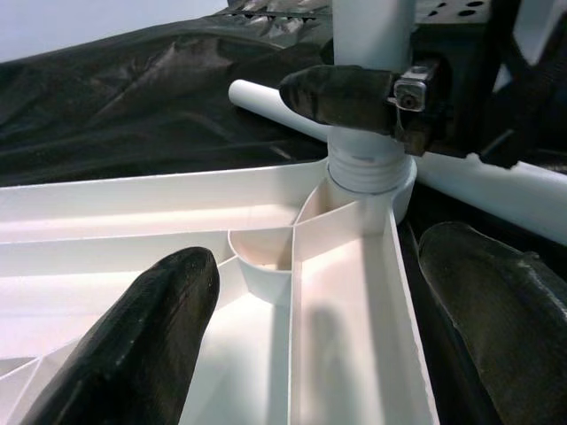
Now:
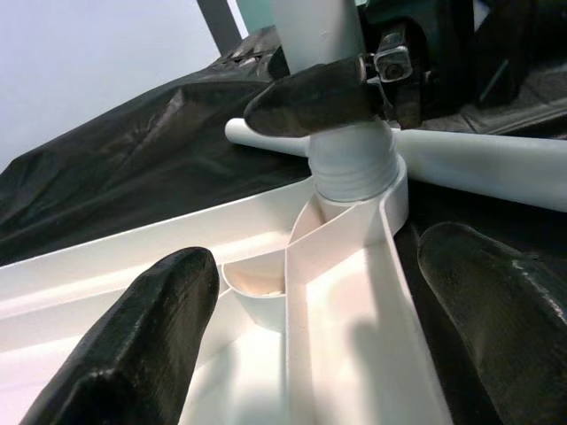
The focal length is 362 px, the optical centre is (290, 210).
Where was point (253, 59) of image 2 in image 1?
[266, 18]
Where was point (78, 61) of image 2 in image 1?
out of view
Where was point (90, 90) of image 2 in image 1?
[82, 9]
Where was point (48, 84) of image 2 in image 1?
out of view
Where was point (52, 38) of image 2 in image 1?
out of view
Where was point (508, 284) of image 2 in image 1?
on the gripper
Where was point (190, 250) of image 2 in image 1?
on the gripper
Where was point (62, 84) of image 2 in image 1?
out of view
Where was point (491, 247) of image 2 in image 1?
on the gripper
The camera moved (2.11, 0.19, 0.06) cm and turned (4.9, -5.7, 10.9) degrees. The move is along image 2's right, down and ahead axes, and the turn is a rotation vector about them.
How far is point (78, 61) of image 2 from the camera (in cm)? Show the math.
Match in image 1: out of view, so can't triangulate
Estimated depth: about 47.3 cm
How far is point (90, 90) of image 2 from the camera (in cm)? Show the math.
Match in image 1: (82, 9)
Lens distortion: small
Corrected for the turn = (82, 9) rotated by (-4.9, 5.7, -10.9) degrees = (106, 92)
Parallax in x = 106 - 90 = 16 px
Pixels from centre = 106 - 290 = -184 px
Depth = (focal length * move right - pixels from centre * move ahead) / parallax = (362 * 2.11 - (-184) * 0.06) / 16 = (763.82 - (-11.04)) / 16 = 774.86 / 16 = 48.4 cm
